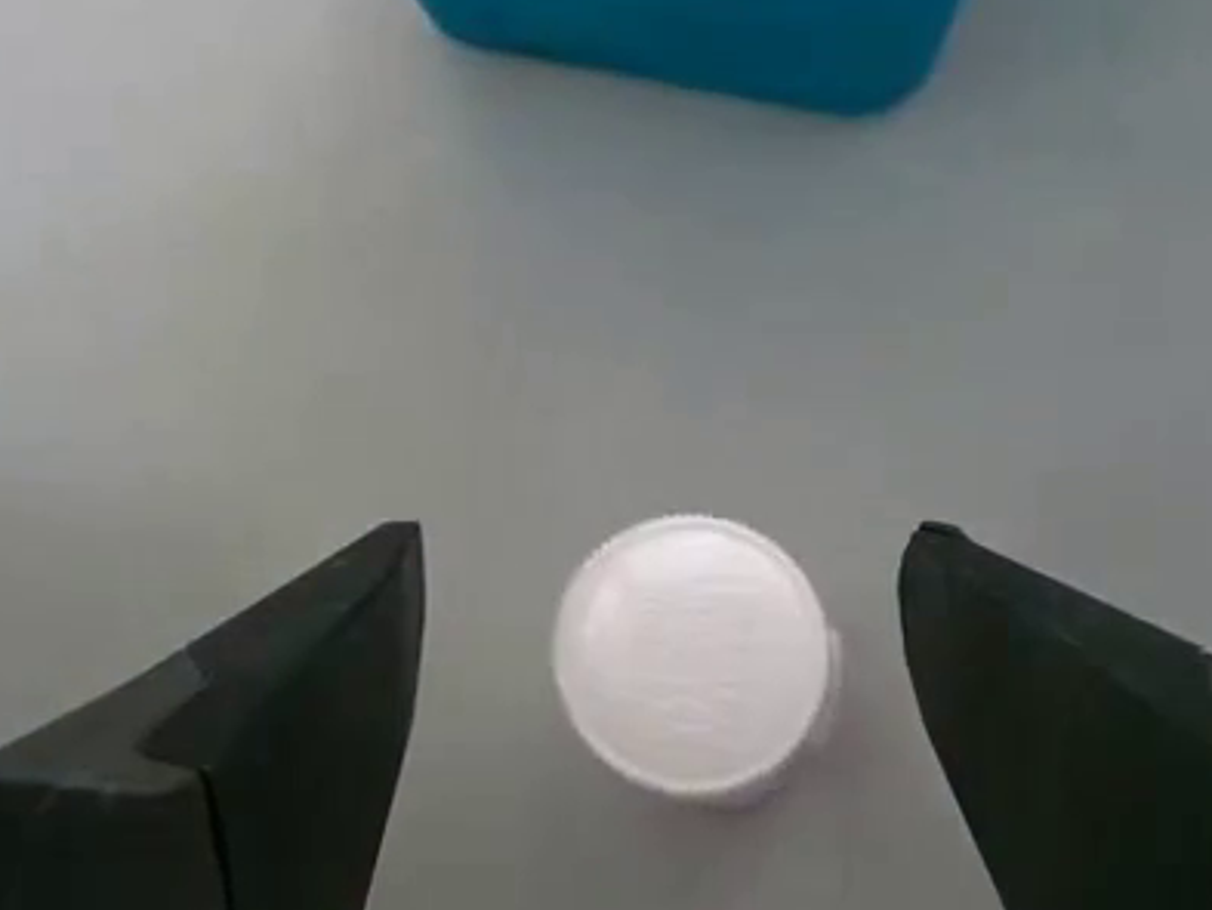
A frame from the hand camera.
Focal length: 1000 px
width across the white cap (centimeters) = 2.5
